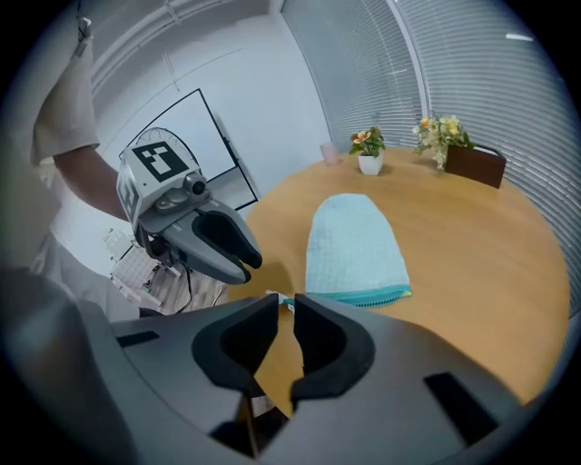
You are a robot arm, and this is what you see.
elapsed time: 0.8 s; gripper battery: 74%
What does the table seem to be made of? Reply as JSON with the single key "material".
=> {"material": "wood"}
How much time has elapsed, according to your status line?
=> 0.8 s
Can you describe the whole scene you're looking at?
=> A light blue cloth lies on a rounded wooden table, with two flower arrangements and a cup-like object further back. On the left, a person in a light top holds another grey gripper with a black-and-white square marker on it, and the jaws of your own gripper are in the foreground. Behind them are a white wall with a whiteboard and windows covered by blinds.
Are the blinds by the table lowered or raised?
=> Lowered
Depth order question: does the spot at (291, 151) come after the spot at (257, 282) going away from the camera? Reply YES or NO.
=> YES
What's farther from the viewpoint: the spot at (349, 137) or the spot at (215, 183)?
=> The spot at (215, 183)
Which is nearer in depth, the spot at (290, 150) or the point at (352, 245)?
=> The point at (352, 245)
